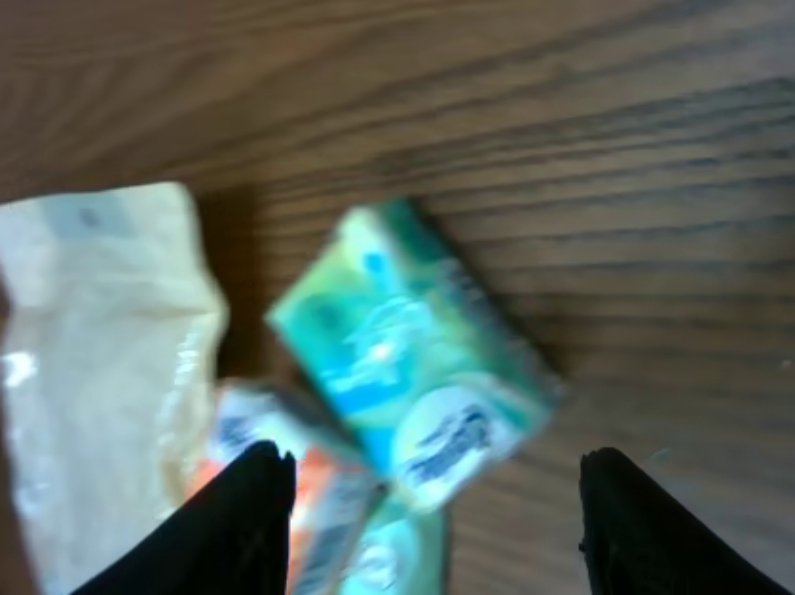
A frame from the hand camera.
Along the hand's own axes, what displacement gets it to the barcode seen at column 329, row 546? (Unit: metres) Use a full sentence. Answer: Move 0.03 metres to the left, 0.08 metres down and 0.05 metres forward.
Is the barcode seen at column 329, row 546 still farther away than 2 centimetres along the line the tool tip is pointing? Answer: Yes.
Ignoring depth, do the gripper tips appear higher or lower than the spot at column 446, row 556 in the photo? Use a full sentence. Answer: The gripper tips are higher in the photo.
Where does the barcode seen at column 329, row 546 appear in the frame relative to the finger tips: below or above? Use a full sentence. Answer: In the frame, the barcode seen at column 329, row 546 is below the finger tips.
